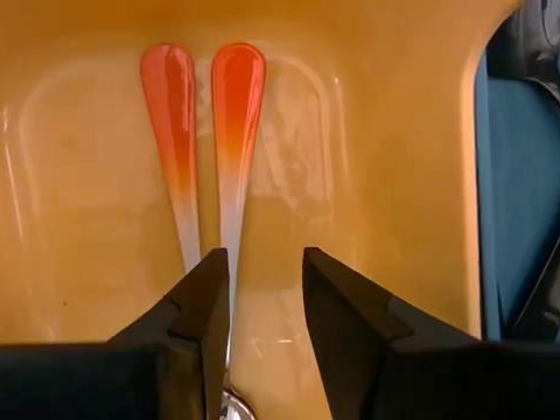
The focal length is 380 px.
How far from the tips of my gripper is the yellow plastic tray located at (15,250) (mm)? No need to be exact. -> Something like 82 millimetres.
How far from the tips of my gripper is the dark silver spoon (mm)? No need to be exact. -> The fingertips are 120 millimetres from the dark silver spoon.
